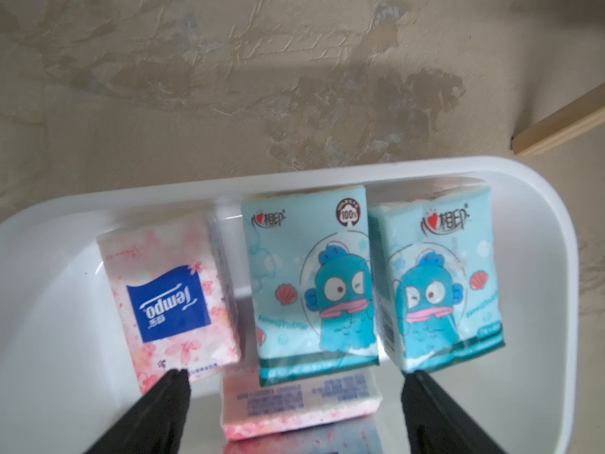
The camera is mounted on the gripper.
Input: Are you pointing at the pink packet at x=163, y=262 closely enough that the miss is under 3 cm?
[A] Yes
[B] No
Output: B
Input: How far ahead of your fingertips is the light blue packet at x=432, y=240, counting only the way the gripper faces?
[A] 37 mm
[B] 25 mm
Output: A
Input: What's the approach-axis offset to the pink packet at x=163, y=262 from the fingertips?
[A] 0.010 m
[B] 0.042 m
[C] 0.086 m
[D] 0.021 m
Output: B
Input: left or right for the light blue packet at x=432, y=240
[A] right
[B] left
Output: A
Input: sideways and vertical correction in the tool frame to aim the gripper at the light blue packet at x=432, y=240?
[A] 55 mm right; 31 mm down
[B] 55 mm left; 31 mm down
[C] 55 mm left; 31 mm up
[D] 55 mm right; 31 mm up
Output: D
